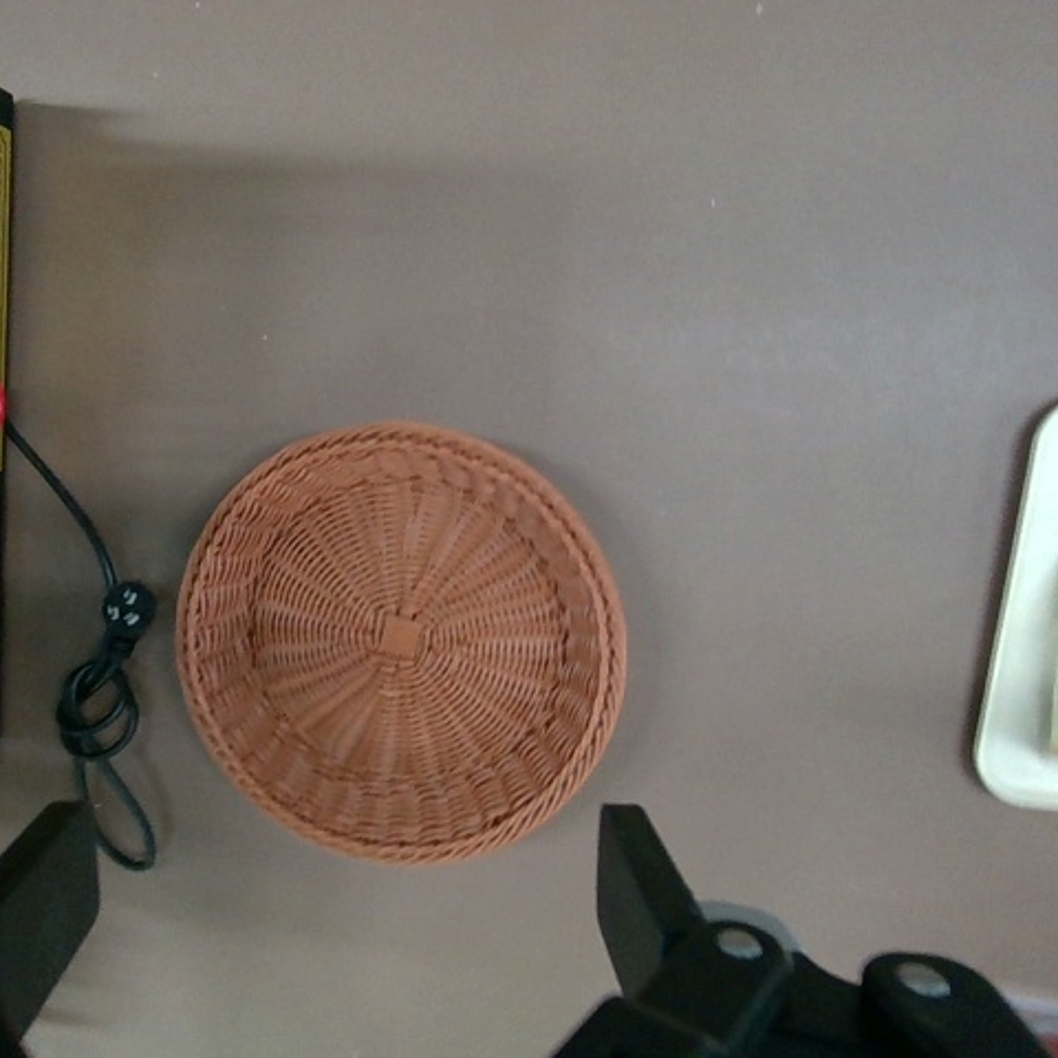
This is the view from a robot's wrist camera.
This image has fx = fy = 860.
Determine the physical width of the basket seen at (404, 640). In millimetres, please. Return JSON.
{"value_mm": 289}

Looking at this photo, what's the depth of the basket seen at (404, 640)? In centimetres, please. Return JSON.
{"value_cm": 58.4}

